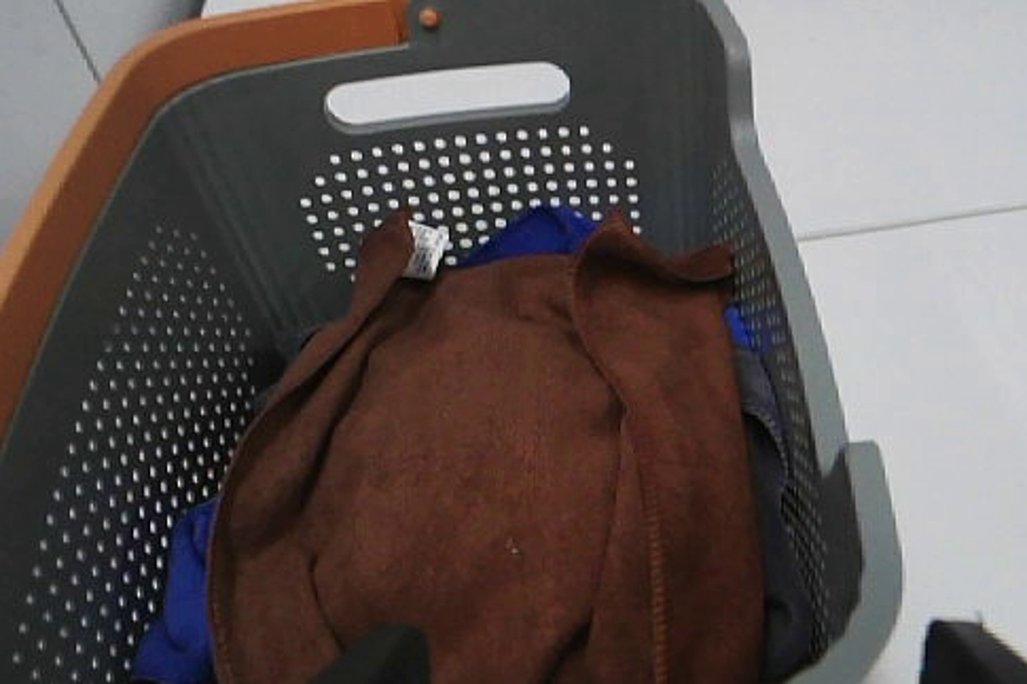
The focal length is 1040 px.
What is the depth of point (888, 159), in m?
0.68
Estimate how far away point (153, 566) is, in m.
0.41
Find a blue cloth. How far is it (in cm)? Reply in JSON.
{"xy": [526, 234], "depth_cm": 53.9}
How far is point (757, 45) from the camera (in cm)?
78.3
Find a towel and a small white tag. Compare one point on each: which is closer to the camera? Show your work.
Towel: pixel (485, 511), depth: about 34.7 cm
Small white tag: pixel (424, 248), depth: about 51.7 cm
Depths: 34.7 < 51.7
Closer to the camera: towel
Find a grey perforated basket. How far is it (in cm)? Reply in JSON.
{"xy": [632, 87], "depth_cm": 50.0}
